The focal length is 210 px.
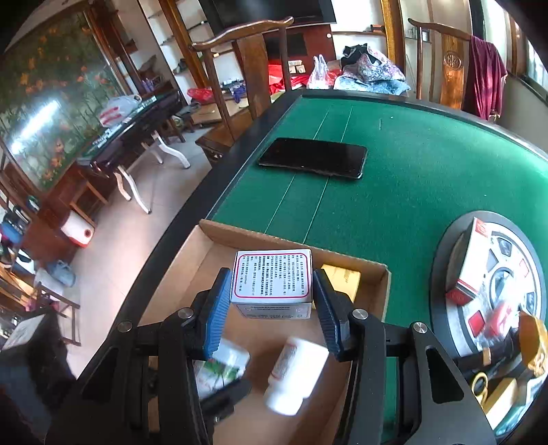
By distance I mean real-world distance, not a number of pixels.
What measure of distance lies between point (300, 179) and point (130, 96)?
68.06 inches

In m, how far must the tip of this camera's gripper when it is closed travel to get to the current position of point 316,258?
0.060

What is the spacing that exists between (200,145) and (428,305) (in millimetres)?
1152

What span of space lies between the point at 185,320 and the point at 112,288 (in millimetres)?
1753

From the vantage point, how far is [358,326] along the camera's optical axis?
0.068 metres

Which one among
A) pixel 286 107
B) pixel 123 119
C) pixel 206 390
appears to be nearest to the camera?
pixel 206 390

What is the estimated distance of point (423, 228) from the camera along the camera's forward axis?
0.641ft

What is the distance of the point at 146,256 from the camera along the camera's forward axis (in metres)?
1.335

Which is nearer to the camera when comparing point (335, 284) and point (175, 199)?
point (335, 284)

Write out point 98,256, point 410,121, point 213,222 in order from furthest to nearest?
point 98,256
point 410,121
point 213,222

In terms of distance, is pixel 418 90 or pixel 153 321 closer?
pixel 153 321

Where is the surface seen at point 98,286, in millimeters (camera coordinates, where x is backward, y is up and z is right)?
(-1309, -539, -1489)

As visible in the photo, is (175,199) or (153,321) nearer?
(153,321)

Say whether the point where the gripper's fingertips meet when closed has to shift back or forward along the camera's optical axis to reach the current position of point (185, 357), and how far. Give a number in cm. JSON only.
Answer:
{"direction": "back", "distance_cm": 7.5}

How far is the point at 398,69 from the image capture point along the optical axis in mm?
1174

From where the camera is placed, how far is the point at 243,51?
545mm

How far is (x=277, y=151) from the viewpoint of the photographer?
1.062 feet

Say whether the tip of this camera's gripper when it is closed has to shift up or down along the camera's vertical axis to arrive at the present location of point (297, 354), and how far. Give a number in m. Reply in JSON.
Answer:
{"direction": "down", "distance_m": 0.056}

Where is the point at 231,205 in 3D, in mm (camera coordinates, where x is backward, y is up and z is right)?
(-289, 25, -56)

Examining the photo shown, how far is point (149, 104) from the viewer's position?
3.933 ft

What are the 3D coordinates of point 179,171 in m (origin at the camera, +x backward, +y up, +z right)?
(-1.854, 0.504, -0.878)

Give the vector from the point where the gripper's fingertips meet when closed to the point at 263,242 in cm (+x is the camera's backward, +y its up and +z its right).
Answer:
(-7.0, 1.9, -0.8)

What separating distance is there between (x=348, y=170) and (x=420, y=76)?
1025 millimetres

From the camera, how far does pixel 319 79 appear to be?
4.492 feet

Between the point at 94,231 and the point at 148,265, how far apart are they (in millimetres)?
2397

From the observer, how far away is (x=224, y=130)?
3.305ft

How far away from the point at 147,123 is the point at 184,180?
65.7 centimetres
